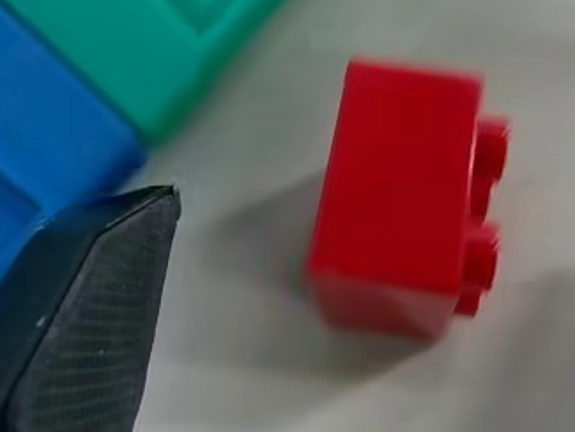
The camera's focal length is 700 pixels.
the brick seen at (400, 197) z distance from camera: 9.2 centimetres.
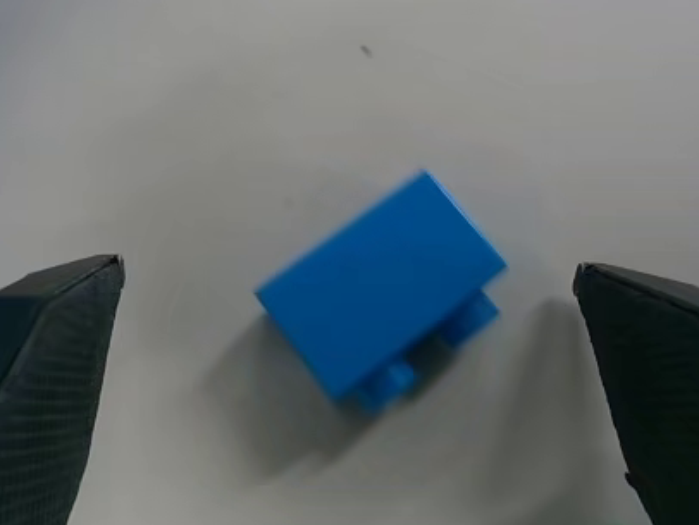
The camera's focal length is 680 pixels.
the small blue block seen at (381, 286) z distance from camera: 9.4 centimetres.
